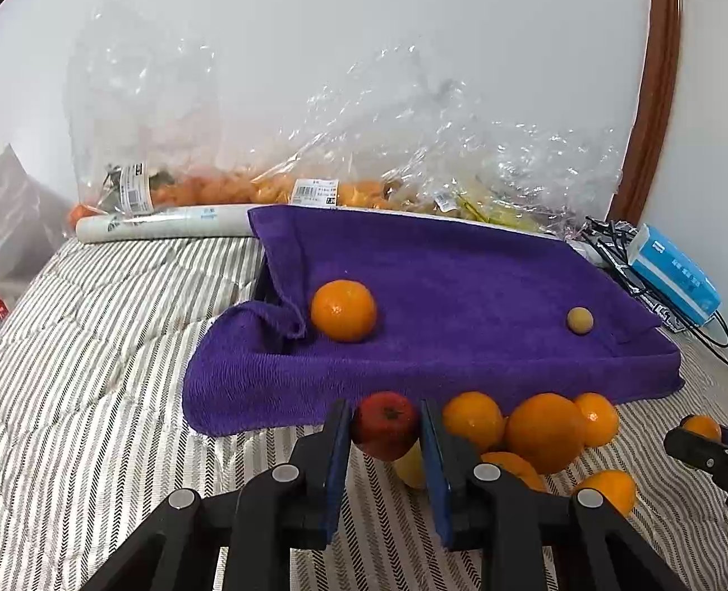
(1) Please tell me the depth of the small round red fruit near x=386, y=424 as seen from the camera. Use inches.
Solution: Looks like 4.2 inches.
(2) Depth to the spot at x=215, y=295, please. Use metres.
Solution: 0.252 metres, roughly.
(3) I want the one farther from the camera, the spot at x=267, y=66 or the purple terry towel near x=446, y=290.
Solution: The spot at x=267, y=66 is farther.
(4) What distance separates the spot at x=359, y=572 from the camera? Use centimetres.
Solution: Depth: 10.6 centimetres.
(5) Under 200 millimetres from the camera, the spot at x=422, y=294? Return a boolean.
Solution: False
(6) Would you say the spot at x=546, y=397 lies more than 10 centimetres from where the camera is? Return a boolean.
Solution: True
